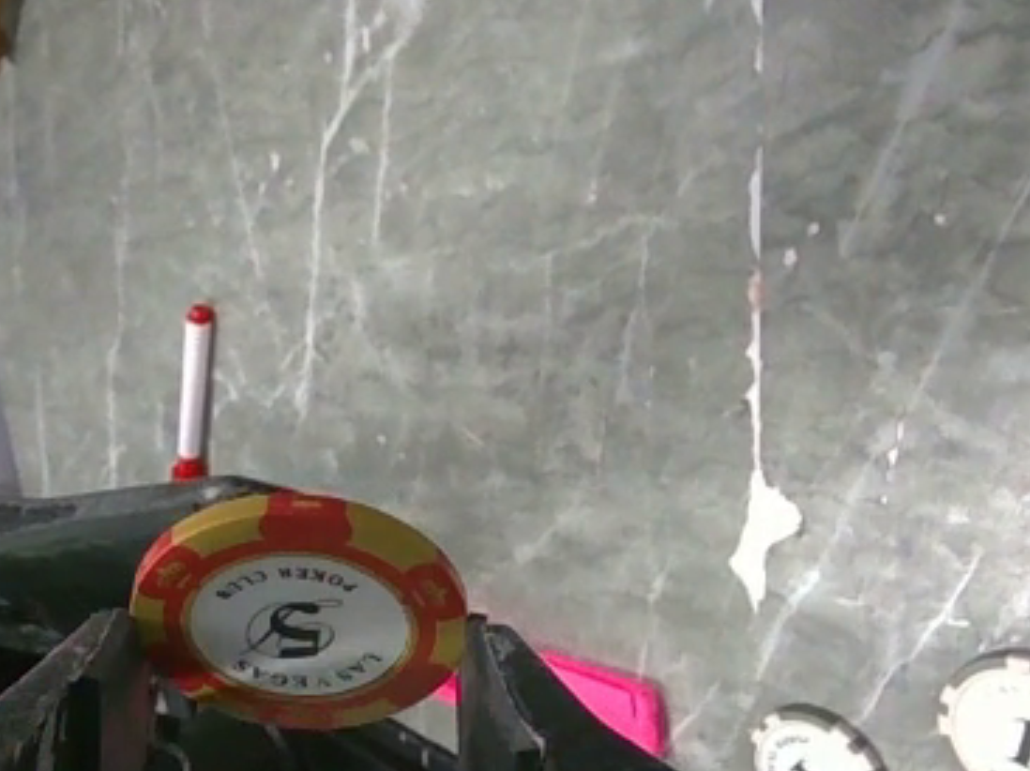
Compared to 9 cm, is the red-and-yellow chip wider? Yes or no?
no
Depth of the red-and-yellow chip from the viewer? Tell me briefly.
14.0 cm.
